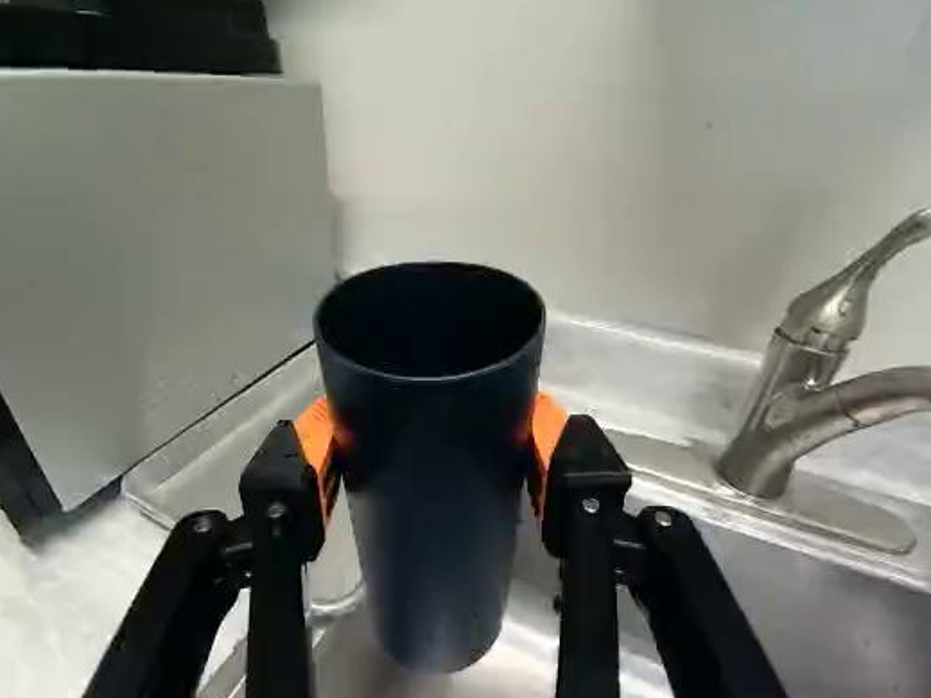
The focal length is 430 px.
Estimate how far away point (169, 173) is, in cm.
32.5
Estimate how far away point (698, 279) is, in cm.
43.7
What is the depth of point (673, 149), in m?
0.402
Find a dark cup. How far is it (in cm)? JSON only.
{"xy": [426, 345], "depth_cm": 17.6}
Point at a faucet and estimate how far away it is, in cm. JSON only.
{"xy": [797, 411], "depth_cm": 31.5}
